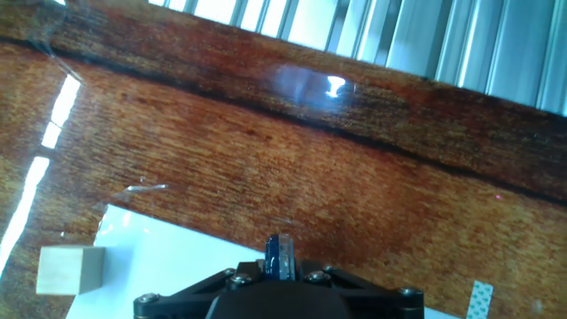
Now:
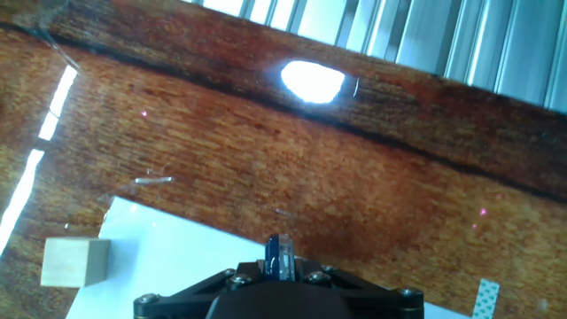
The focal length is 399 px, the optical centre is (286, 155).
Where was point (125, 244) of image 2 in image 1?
[120, 251]
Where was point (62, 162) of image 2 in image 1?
[57, 172]
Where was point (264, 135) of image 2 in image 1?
[256, 141]
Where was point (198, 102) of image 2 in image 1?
[190, 110]
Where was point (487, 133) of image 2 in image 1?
[478, 135]
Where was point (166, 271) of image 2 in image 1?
[161, 278]
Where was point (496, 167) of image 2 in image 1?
[488, 168]
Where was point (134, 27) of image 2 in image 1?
[126, 37]
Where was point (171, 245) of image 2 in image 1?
[165, 252]
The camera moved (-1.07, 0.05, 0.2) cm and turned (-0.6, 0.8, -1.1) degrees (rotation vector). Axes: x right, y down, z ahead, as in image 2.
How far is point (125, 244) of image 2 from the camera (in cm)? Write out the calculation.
In image 1: (120, 251)
Lens distortion: small
With the camera's turn undone = (120, 251) rotated by (0.6, -0.8, 1.1) degrees = (112, 244)
Shift in x = 112 - 125 = -13 px
Pixels from centre = 112 - 286 = -174 px
Depth = (focal length * move right - pixels from centre * move ahead) / shift = (399 * (-1.07) - (-174) * 0.2) / (-13) = (-426.93 - (-34.8)) / (-13) = -392.13 / (-13) = 30.2 cm
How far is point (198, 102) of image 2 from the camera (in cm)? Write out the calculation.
In image 1: (190, 110)
Lens distortion: small
With the camera's turn undone = (190, 110) rotated by (0.6, -0.8, 1.1) degrees = (185, 104)
Shift in x = 185 - 198 = -13 px
Pixels from centre = 185 - 286 = -101 px
Depth = (focal length * move right - pixels from centre * move ahead) / shift = (399 * (-1.07) - (-101) * 0.2) / (-13) = (-426.93 - (-20.2)) / (-13) = -406.73 / (-13) = 31.3 cm
